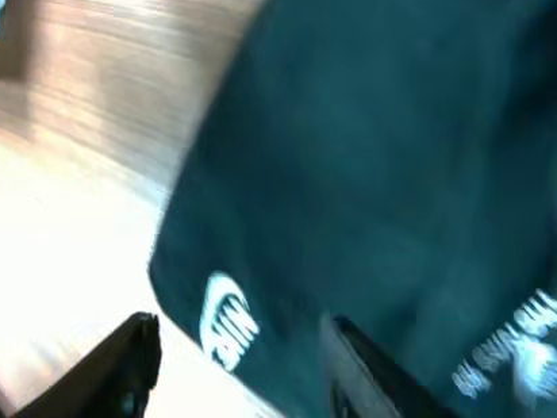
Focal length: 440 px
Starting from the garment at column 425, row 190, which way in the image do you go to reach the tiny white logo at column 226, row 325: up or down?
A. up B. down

B

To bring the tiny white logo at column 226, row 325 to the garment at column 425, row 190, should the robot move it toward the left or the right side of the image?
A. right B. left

A

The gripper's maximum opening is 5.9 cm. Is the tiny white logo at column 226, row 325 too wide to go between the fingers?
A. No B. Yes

A

